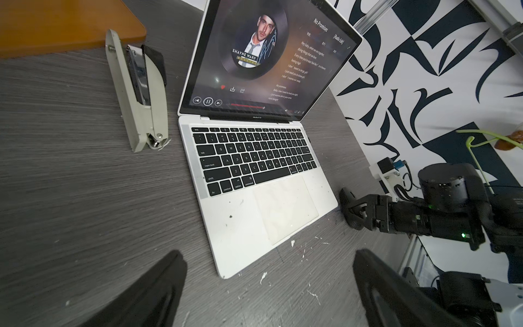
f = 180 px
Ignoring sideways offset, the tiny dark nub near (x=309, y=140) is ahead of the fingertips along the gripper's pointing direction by 37.9 cm.
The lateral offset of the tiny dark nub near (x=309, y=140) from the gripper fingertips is 11.1 cm to the right.
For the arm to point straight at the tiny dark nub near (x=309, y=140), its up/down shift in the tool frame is 8.9 cm down.
